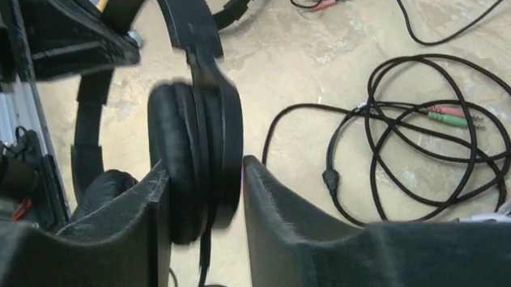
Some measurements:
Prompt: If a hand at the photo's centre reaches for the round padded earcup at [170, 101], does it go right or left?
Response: left

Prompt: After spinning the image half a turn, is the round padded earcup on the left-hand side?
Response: no

